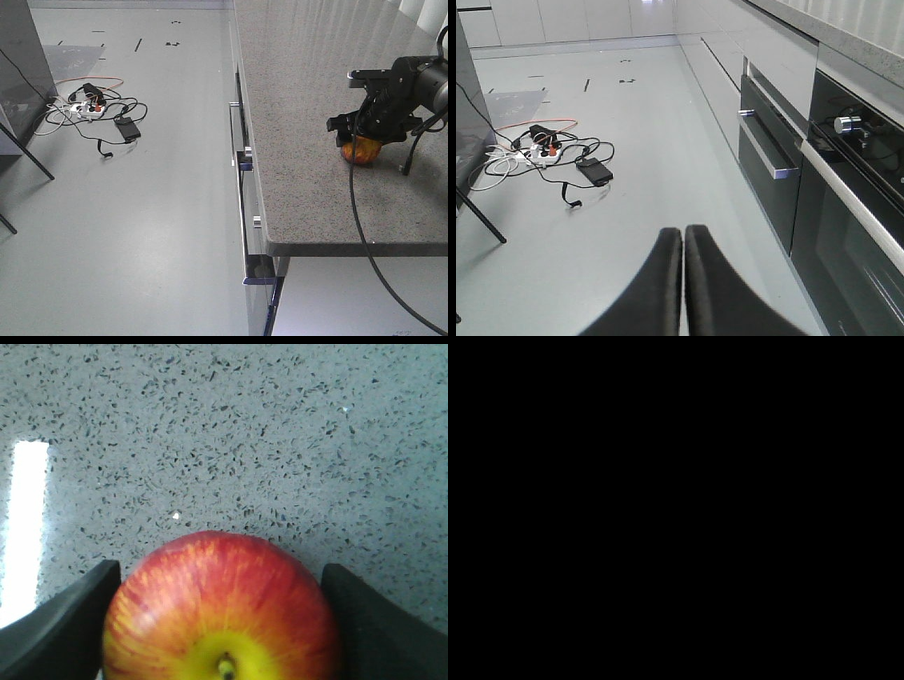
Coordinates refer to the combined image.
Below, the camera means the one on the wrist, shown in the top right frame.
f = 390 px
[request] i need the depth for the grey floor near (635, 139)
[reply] About 216.4 centimetres
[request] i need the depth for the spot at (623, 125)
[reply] About 231.9 centimetres
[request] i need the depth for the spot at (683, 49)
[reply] About 334.0 centimetres
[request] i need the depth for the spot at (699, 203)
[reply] About 166.3 centimetres
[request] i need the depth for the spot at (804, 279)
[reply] About 112.5 centimetres
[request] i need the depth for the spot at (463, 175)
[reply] About 181.1 centimetres
